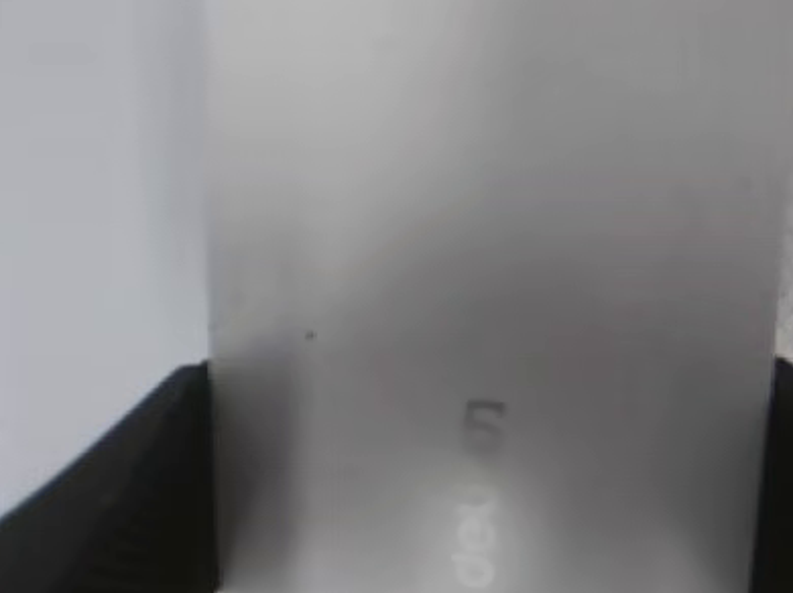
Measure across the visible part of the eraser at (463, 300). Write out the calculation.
Real span ≈ 5.8 cm
Edge pixels: (210, 300), (773, 300)
Apparent span = 773 - 210 = 563 px
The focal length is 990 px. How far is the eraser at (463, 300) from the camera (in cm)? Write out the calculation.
Distance = focal length · real span / apparent span = 990 · 5.8 / 563 = 10.2 cm
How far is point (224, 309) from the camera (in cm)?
10.5
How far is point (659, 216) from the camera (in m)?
0.101
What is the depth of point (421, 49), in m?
0.100
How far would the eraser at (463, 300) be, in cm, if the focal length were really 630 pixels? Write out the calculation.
Distance = focal length · real span / apparent span = 630 · 5.8 / 563 = 6.5 cm
